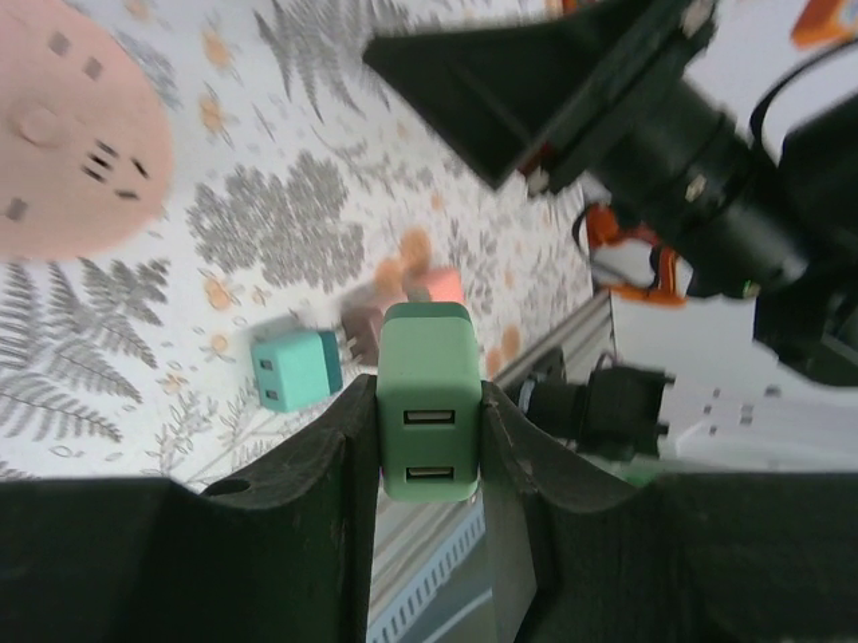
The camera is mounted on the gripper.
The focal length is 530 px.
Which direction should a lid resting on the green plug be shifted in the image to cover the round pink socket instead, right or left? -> left
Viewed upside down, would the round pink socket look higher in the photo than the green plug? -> no
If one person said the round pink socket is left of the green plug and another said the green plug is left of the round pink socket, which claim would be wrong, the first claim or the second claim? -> the second claim
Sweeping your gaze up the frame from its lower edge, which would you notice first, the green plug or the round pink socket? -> the green plug
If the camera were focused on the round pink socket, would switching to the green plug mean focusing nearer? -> yes
